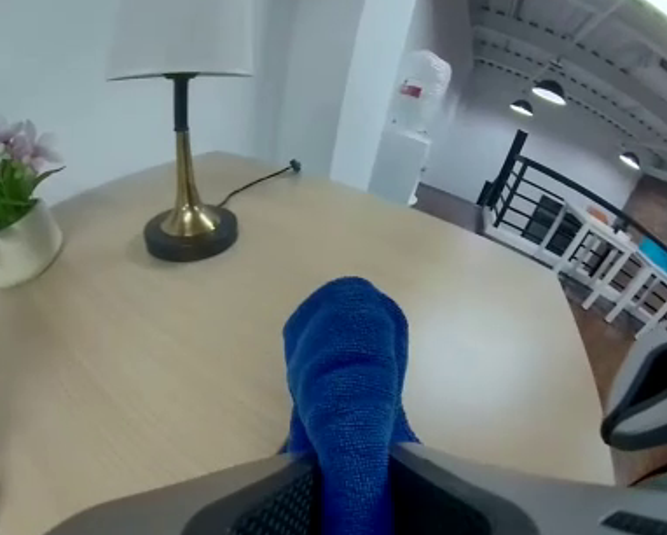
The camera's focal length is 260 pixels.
I'm trying to tell which is farther from the camera, the blue cloth at (348, 355) or point (400, 100). Reply in plain English.
Answer: Farther: point (400, 100)
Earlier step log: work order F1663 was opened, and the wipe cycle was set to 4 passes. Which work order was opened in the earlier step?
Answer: F1663
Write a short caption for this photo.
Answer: Gripper with a cloth over a table
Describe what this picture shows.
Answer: A gripper holds a blue cloth over a light wooden table with a lamp and a potted flower, with a water dispenser, a black railing and white furniture in the background.
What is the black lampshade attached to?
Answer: The lampshade is white, on a gold and black base.
Distance of point (254, 282) from the lens? Report lengths in centimeters. Reply in plain English.
Answer: I'd say 30.6 cm.
